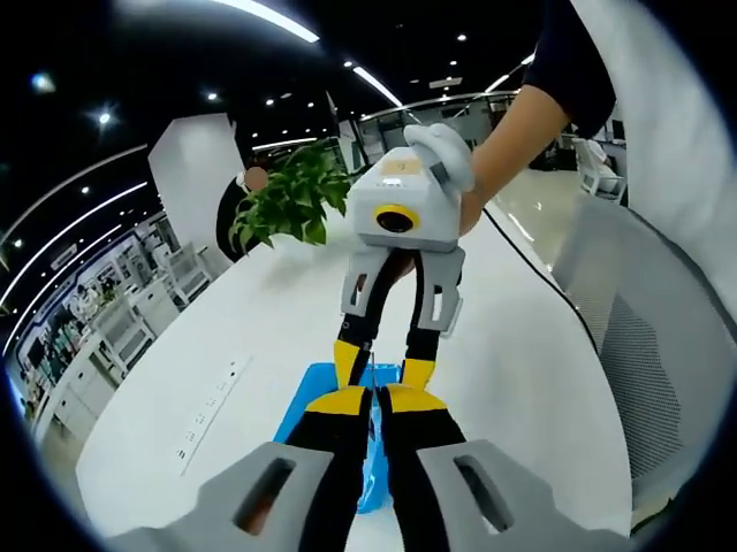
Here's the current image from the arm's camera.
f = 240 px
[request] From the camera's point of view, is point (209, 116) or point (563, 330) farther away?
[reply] point (209, 116)
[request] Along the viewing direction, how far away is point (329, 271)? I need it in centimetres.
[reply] 65 cm
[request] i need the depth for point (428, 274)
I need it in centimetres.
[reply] 18 cm
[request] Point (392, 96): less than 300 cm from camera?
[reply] no
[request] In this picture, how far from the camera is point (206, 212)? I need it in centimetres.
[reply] 244 cm
